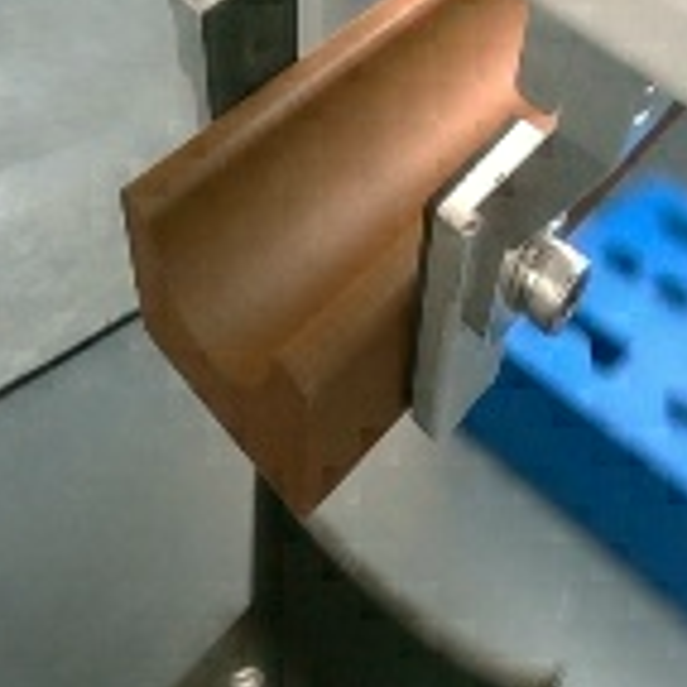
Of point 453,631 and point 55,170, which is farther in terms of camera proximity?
point 55,170

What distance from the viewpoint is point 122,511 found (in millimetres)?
340

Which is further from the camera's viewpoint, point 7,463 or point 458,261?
point 7,463

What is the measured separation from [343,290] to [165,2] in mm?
416

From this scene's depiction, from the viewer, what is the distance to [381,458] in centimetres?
38.8

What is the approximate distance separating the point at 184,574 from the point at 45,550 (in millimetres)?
62

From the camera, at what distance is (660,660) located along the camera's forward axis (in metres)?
0.325

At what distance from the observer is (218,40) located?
0.148m

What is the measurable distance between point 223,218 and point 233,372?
0.073ft

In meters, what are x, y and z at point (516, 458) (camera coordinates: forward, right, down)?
(0.388, 0.089, 0.045)

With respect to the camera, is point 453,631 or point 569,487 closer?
point 453,631

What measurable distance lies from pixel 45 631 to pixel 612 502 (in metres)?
0.256

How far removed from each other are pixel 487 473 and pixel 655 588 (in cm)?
9.0

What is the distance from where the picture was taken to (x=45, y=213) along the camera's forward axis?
0.413m

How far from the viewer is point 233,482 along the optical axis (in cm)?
36.3

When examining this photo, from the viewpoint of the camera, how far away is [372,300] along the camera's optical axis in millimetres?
130

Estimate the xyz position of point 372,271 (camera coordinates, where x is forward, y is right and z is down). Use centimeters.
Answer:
(13.5, 0.5, -0.9)

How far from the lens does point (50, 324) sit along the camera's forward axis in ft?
1.314

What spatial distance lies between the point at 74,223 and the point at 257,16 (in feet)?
0.996

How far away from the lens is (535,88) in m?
0.112

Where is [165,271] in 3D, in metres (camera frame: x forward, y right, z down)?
(0.133, -0.032, -0.009)

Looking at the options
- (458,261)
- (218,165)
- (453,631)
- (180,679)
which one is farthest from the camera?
(453,631)

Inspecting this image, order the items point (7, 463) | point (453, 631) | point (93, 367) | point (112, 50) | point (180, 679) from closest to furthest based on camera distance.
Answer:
point (180, 679) < point (453, 631) < point (7, 463) < point (93, 367) < point (112, 50)
